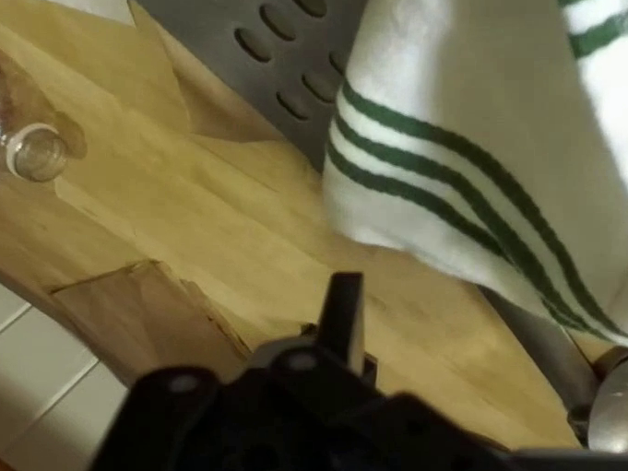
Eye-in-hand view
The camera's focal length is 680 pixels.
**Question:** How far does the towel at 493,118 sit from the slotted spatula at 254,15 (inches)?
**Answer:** roughly 3.7 inches

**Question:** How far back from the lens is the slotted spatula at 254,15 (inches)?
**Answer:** roughly 9.0 inches

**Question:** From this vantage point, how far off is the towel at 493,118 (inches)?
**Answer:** roughly 6.9 inches

